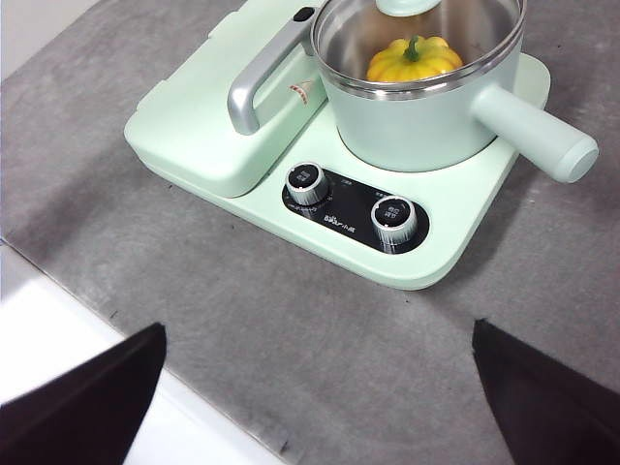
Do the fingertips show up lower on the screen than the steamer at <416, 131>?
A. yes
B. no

A

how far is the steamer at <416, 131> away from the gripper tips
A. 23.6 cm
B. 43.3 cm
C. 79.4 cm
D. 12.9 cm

A

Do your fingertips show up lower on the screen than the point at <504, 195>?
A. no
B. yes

B

